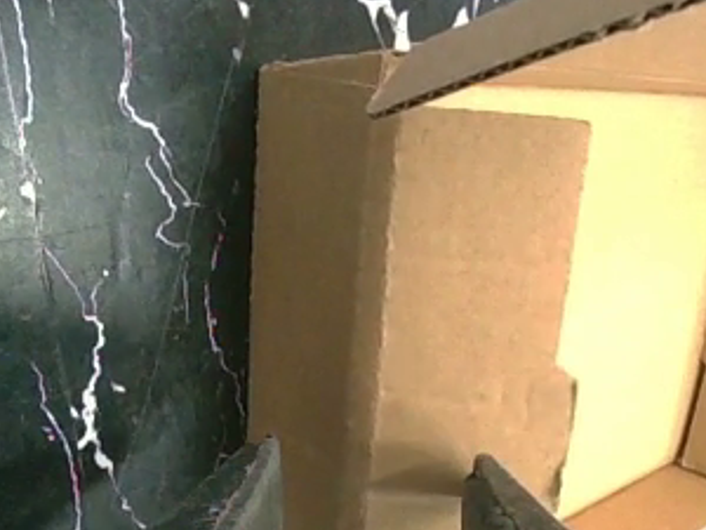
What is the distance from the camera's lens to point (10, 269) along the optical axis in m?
0.131

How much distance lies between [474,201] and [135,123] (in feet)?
0.171

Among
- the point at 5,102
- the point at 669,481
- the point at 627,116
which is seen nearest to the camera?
the point at 5,102

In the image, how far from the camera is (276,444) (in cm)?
15.0

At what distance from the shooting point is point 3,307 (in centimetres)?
13.1

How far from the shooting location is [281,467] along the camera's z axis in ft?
0.531

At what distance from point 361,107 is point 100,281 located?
48 millimetres

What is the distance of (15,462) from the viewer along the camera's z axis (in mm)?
137

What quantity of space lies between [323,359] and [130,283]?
0.033m

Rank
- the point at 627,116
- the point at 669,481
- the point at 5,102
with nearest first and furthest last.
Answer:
the point at 5,102 → the point at 627,116 → the point at 669,481

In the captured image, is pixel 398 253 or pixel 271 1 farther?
pixel 271 1

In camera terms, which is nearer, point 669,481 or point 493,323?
point 493,323

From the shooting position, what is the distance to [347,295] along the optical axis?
5.64 inches

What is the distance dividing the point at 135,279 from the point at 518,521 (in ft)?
0.243

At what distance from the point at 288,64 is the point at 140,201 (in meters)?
0.033

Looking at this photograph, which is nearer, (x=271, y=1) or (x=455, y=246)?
(x=455, y=246)

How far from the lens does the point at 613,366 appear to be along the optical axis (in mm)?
263

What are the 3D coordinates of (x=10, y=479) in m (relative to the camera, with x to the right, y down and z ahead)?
(-0.051, 0.032, 0.137)

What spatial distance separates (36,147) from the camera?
0.428ft

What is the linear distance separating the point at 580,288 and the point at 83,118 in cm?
14.6

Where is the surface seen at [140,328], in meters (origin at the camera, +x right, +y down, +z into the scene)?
(-0.035, 0.011, 0.151)

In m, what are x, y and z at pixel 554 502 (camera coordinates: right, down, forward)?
(0.034, 0.040, 0.151)

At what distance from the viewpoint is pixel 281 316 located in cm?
15.8
